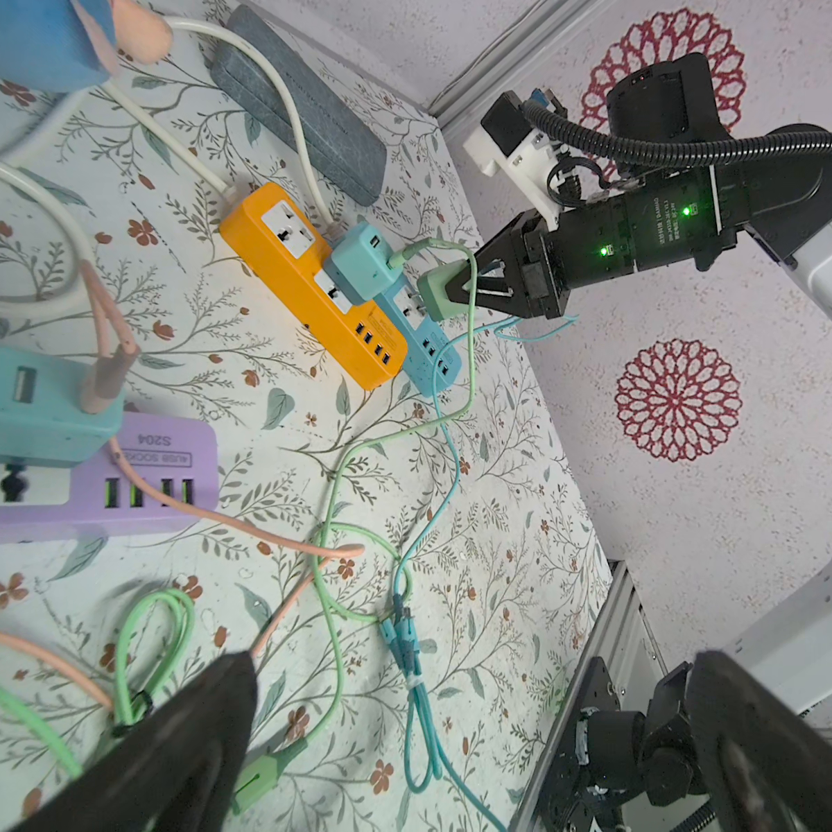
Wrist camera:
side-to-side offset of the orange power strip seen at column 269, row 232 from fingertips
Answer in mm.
146 mm to the left to line up with the orange power strip.

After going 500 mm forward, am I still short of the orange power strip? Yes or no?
no

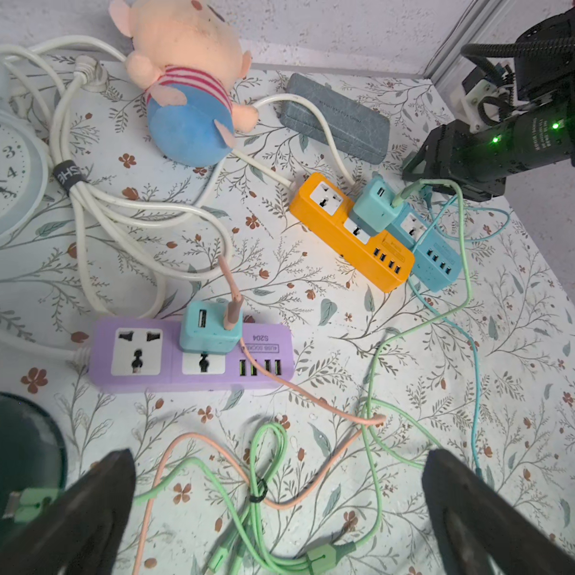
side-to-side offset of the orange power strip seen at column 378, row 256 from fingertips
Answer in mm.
103 mm to the right to line up with the orange power strip seen at column 378, row 256.

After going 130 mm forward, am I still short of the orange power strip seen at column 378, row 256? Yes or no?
yes

